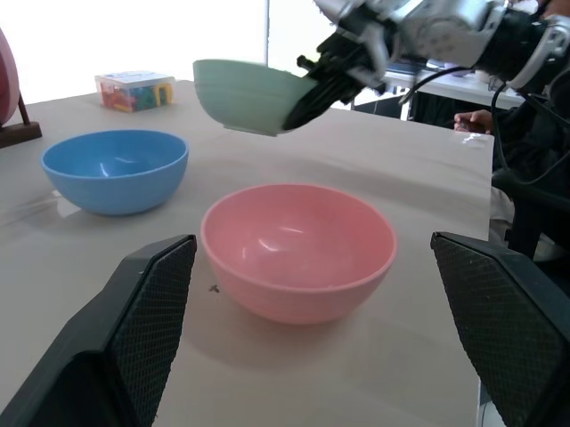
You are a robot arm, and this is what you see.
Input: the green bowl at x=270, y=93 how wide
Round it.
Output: Measured across, the green bowl at x=270, y=93 comes to 4 in.
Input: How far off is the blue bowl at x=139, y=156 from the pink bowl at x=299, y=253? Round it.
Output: The actual distance between the pink bowl at x=299, y=253 and the blue bowl at x=139, y=156 is close to 9 in.
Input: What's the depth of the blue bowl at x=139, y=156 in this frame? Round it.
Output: Judging by eye, the blue bowl at x=139, y=156 is 16 in from the camera.
